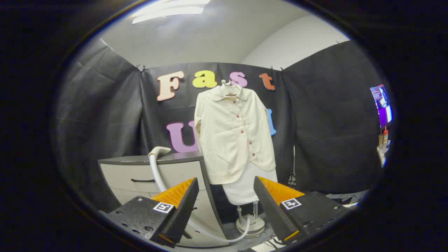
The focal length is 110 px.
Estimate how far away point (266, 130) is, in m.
0.64
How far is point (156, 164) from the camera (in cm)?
33.1
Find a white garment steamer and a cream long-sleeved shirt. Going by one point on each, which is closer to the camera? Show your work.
White garment steamer: at (162, 149), depth: about 49.4 cm
Cream long-sleeved shirt: at (233, 138), depth: about 59.9 cm
Depths: 49.4 < 59.9
Answer: white garment steamer
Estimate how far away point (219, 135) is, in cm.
58.3
